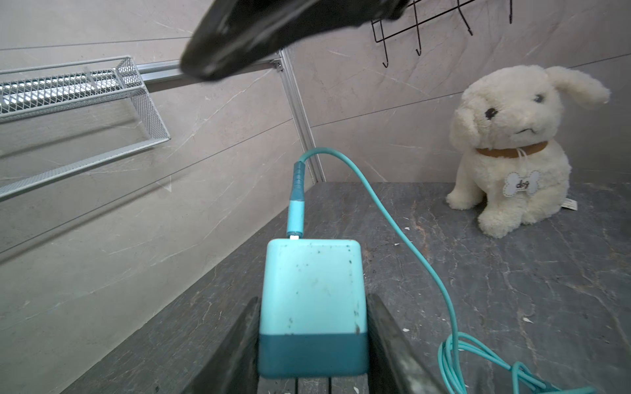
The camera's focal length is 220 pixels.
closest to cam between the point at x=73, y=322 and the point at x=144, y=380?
the point at x=144, y=380
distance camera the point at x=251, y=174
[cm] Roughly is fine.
65 cm
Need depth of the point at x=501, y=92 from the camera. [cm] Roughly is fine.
30 cm
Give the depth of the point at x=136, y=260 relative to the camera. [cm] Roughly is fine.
45 cm
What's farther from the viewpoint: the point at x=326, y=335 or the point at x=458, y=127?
the point at x=458, y=127
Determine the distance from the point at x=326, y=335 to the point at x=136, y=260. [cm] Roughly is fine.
54 cm
